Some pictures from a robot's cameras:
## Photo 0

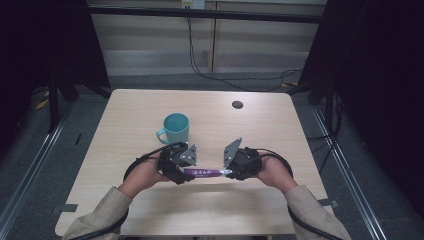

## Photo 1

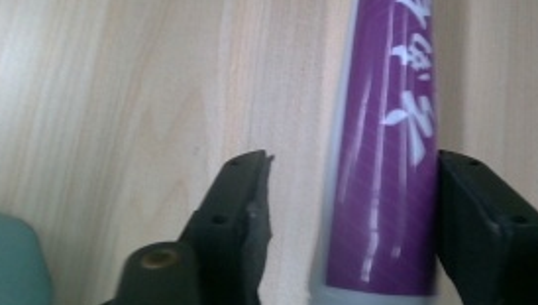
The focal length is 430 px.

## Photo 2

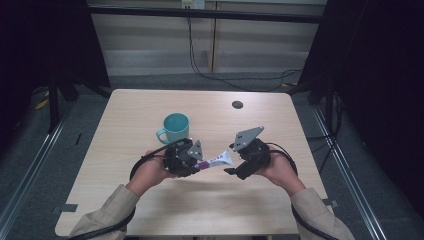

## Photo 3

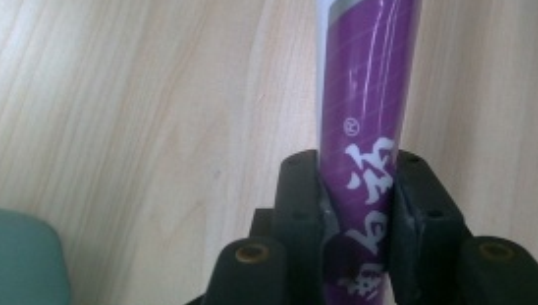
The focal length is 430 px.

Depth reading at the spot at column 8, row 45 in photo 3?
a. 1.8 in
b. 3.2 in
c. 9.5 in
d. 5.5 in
c.
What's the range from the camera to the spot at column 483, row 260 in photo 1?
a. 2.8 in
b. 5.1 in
a.
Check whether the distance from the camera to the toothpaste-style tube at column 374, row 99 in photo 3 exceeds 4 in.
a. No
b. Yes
a.
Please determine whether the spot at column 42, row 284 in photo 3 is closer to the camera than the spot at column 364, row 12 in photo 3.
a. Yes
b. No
b.
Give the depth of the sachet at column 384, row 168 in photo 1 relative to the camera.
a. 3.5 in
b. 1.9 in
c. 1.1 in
a.
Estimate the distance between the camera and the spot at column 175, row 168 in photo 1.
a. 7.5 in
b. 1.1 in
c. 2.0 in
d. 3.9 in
a.
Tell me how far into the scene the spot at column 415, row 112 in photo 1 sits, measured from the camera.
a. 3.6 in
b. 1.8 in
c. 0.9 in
a.
